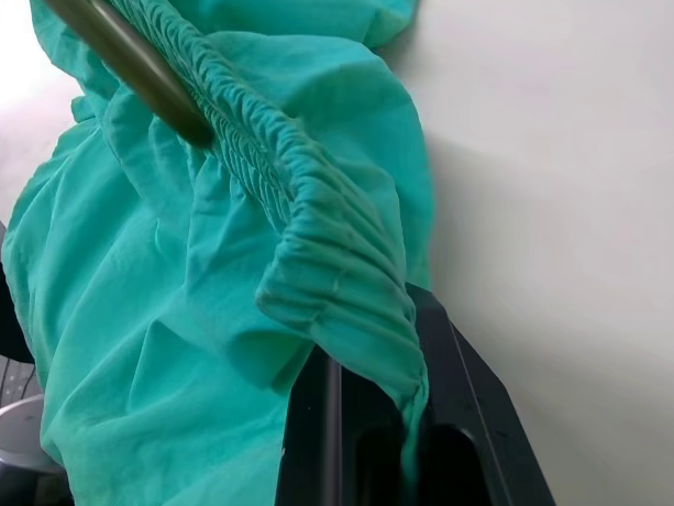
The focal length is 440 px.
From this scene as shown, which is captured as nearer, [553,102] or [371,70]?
[371,70]

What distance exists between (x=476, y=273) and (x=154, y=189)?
0.342 feet

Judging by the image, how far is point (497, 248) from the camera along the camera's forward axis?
145mm

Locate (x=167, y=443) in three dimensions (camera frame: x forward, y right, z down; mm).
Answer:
(103, -41, 46)

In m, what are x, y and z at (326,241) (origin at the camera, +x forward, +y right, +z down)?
(0.063, -0.001, -0.002)

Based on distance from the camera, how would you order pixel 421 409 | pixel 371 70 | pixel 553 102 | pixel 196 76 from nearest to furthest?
1. pixel 421 409
2. pixel 196 76
3. pixel 371 70
4. pixel 553 102

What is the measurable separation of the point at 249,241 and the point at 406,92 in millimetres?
63

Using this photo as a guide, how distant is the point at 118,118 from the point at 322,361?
11.3 centimetres

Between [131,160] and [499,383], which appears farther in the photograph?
[131,160]

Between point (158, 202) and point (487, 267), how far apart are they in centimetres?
10.5

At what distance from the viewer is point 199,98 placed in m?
0.085

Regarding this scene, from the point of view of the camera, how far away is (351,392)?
0.196ft

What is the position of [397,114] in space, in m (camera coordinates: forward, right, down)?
(0.118, 0.016, -0.037)

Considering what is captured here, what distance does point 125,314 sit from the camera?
0.430ft

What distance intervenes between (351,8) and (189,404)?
0.150 m

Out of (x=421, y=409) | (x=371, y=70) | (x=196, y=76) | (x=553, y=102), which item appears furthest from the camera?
(x=553, y=102)

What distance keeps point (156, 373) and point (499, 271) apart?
0.107 m

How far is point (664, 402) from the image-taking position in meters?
0.111

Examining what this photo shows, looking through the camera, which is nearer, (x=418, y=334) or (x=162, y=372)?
(x=418, y=334)

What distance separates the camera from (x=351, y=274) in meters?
0.064

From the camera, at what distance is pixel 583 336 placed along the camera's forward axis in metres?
0.125

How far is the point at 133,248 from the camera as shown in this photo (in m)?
0.136

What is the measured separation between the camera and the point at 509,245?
144 millimetres
